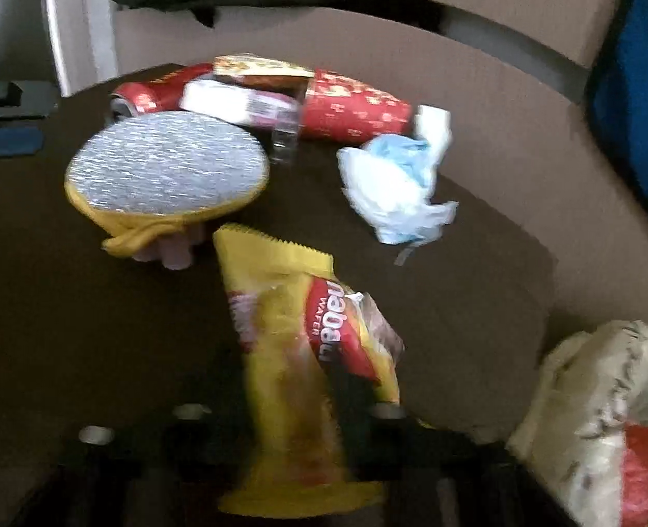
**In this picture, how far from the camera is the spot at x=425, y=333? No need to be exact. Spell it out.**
fifteen centimetres

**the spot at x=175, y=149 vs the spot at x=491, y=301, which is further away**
the spot at x=491, y=301

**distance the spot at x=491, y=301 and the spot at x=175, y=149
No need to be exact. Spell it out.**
nineteen centimetres

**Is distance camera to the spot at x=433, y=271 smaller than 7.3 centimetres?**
nope

